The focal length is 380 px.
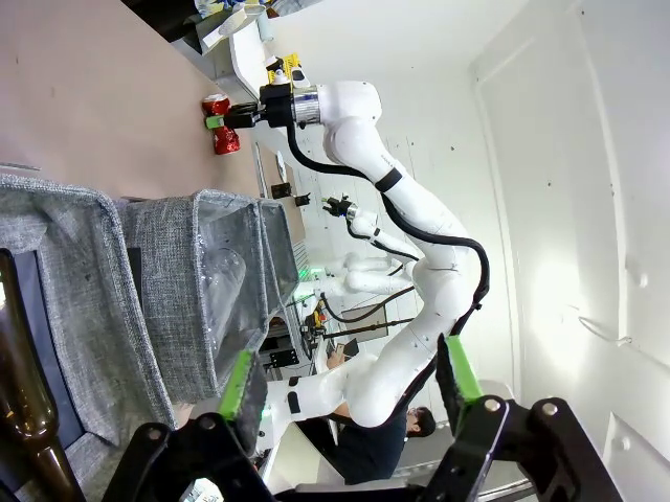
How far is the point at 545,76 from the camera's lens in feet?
6.635

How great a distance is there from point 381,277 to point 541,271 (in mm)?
1650

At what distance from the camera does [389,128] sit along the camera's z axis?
326.9 cm

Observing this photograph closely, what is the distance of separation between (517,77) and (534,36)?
43.6 cm

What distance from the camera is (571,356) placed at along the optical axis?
8.301 ft

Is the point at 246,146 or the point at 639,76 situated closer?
the point at 246,146

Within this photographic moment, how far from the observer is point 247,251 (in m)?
0.600

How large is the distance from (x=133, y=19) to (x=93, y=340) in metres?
0.452

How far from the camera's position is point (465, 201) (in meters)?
3.376

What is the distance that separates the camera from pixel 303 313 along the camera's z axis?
2.020m

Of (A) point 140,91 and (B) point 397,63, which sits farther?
(B) point 397,63

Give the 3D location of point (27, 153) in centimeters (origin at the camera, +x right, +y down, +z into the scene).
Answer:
(-25.9, -8.7, 23.6)

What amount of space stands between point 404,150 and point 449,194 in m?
0.580

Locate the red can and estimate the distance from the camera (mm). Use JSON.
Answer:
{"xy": [218, 104], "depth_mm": 686}

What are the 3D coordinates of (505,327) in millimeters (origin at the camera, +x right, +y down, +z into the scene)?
(1712, 715, 3534)

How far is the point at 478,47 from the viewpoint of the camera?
256.5 cm

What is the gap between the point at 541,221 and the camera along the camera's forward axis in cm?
265.3

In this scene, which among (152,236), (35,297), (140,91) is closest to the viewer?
(35,297)
